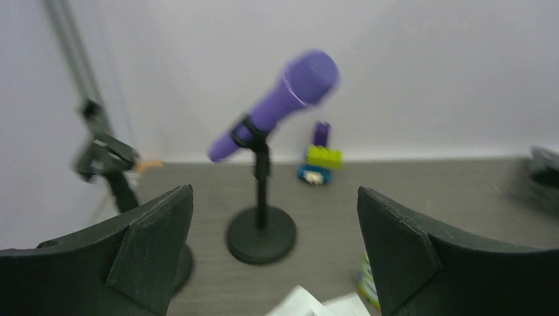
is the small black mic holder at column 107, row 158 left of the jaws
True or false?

True.

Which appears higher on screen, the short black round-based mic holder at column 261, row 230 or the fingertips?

The fingertips.

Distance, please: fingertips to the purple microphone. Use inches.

5 inches.

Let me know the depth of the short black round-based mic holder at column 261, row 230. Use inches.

17 inches.

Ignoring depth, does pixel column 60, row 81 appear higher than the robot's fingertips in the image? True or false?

True.

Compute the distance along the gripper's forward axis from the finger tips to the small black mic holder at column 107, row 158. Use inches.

3 inches.

